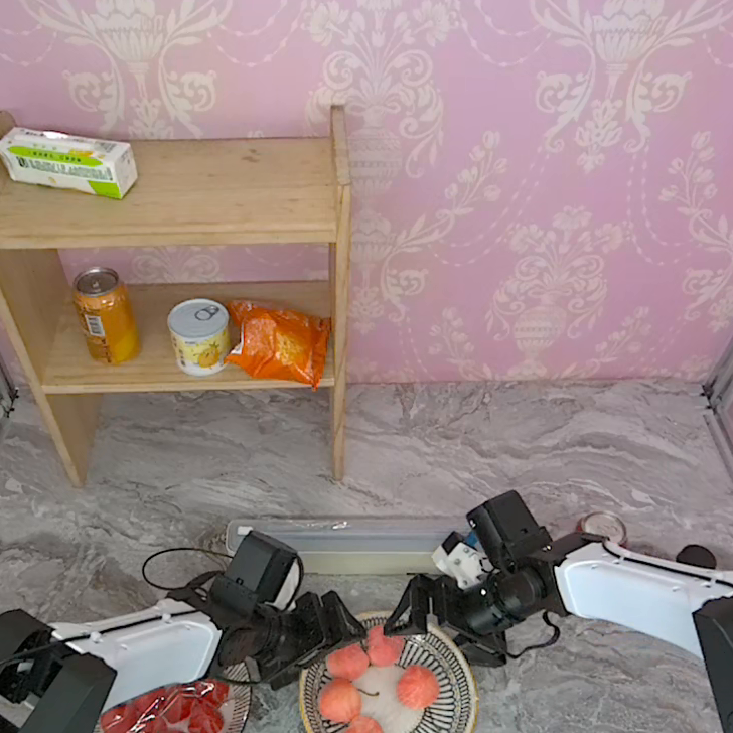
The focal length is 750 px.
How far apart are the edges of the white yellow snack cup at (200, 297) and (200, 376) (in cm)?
9.9
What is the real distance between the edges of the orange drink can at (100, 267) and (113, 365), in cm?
11.9
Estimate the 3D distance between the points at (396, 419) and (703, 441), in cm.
47.8
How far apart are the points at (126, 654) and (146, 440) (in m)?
0.658
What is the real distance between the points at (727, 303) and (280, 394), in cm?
70.3
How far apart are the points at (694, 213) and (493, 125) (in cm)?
31.6
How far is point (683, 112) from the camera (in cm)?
90.4
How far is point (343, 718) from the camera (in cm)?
84.3
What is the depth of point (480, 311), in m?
1.141
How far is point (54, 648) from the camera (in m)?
0.515
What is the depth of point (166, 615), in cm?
63.8
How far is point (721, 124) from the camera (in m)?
0.920
